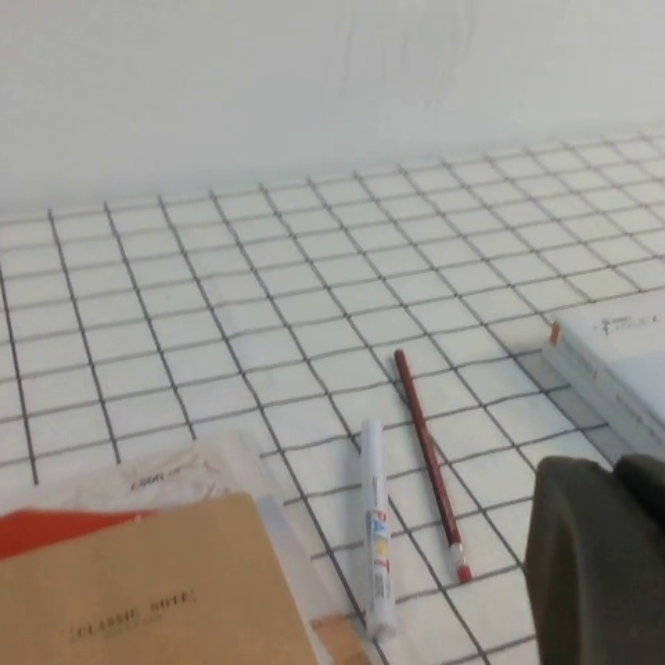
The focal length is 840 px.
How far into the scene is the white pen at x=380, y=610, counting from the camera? Roughly 16.8 inches
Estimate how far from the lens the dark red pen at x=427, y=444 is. Roughly 20.4 inches
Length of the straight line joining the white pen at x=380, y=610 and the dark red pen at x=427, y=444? Roughly 4.8 inches
